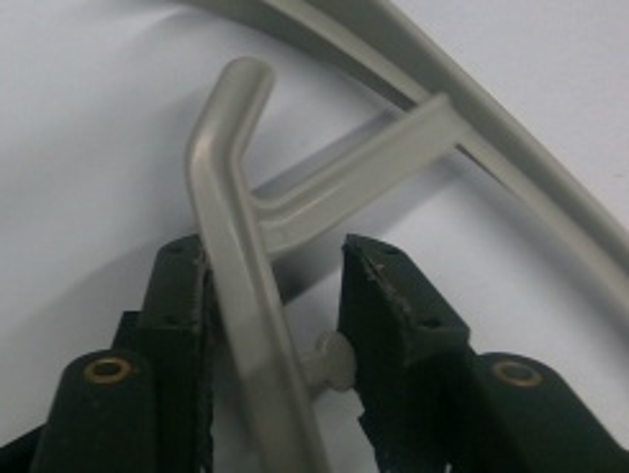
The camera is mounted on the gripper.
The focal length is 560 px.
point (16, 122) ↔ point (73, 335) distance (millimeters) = 54
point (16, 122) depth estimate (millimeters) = 123
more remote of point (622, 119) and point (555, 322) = point (622, 119)
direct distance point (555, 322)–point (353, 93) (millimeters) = 66
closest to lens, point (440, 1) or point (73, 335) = point (73, 335)
